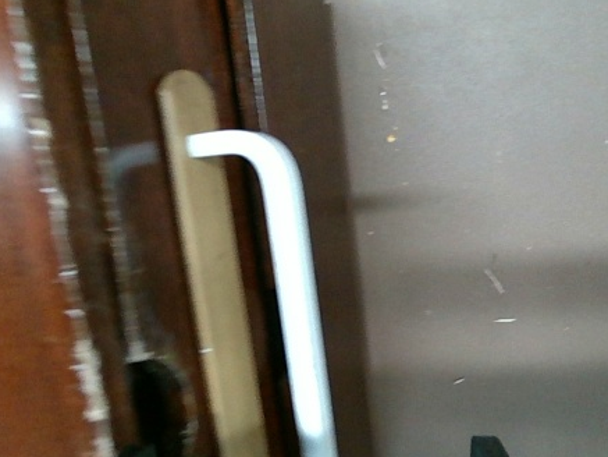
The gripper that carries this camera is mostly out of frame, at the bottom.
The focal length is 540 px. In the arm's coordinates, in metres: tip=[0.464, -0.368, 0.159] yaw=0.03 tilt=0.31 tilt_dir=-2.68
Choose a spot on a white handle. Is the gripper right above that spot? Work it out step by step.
White handle: pixel (273, 162)
Spot straight below the gripper: (327, 424)
Offset right in the picture ≈ -0.016 m
Offset up in the picture ≈ 0.086 m
Picture right, in the arm's axes = (cos(yaw), sin(yaw)) = (cos(0.03), sin(0.03)) = (1.000, 0.030)
Picture up, in the arm's axes = (-sin(yaw), cos(yaw)) = (-0.030, 1.000)
Move = offset right × picture right + offset up × picture up = -0.016 × (1.000, 0.030) + 0.086 × (-0.030, 1.000) = (-0.019, 0.086) m
Goal = tip + move = (0.464, -0.368) + (-0.019, 0.086) = (0.445, -0.282) m
Length of the move = √((-0.019)² + 0.086²) = 0.088 m
Lined up (within 0.02 m)? 0.088 ≥ 0.02, so no
